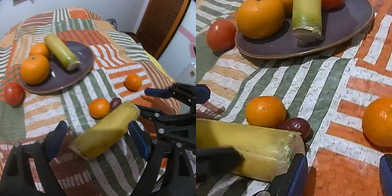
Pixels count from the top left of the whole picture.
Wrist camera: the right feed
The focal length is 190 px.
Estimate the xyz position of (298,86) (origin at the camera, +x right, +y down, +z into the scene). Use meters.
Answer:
(0.004, -0.011, 0.186)

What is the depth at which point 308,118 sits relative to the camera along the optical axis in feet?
0.531

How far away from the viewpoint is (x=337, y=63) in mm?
181

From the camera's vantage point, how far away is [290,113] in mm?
171

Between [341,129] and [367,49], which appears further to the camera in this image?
[367,49]

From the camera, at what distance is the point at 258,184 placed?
0.124 metres

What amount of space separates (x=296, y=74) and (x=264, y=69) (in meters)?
0.043

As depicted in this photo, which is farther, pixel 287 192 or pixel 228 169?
pixel 228 169

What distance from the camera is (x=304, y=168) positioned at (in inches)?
4.26

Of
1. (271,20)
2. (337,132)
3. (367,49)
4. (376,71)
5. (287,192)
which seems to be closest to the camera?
(287,192)

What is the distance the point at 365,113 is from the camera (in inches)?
5.25

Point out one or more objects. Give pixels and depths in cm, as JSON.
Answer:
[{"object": "dark grape", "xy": [298, 126], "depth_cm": 14.5}, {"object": "purple plate", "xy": [348, 13], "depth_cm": 24.4}]

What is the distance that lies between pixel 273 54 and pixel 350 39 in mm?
89

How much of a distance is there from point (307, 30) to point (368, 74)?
0.081 m

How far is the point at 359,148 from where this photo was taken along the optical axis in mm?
134

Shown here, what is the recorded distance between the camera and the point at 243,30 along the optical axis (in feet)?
0.786

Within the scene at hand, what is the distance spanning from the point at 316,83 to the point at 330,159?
2.93 inches

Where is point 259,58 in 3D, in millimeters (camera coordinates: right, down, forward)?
(-40, -43, 209)
